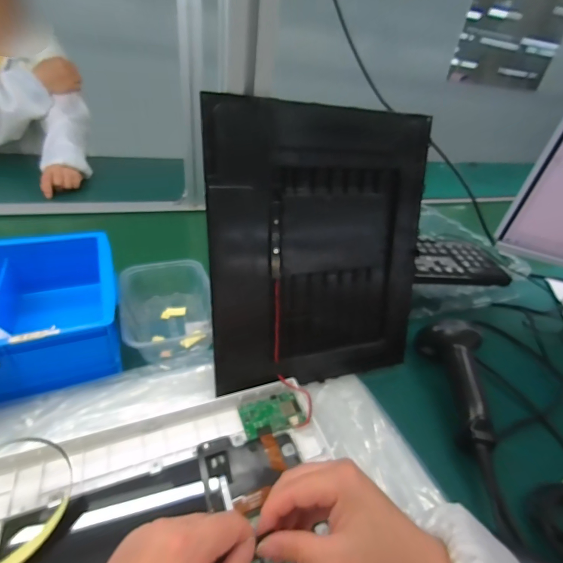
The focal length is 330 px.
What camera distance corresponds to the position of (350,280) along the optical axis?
375mm

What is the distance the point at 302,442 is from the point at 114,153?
1.73 metres

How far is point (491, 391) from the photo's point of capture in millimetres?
427

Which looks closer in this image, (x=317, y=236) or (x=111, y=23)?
(x=317, y=236)

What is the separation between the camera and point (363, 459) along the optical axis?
1.066 feet

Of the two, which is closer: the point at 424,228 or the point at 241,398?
the point at 241,398

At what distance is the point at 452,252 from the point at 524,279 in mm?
164

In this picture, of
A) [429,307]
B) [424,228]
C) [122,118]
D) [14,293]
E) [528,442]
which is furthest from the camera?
[122,118]

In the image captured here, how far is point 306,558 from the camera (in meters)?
0.19

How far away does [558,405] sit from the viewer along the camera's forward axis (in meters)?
0.41

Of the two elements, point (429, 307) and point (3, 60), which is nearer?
point (429, 307)

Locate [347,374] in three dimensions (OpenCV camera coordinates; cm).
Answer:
(8.1, 11.4, 40.5)

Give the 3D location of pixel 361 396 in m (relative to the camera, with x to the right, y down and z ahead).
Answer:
(0.092, 0.133, 0.382)

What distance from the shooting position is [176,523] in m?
0.18

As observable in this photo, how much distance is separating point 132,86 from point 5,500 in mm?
1696

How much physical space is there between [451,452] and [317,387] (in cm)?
15.0

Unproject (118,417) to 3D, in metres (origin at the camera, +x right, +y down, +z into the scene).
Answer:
(-0.162, 0.136, 0.329)

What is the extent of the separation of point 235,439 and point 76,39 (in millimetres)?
1692

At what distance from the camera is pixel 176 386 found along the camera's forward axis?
360 mm

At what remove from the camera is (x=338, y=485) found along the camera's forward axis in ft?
0.67

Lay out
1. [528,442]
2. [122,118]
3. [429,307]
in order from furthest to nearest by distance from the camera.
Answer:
[122,118]
[429,307]
[528,442]

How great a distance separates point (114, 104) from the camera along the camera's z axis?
1508mm

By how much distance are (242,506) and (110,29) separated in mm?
1766
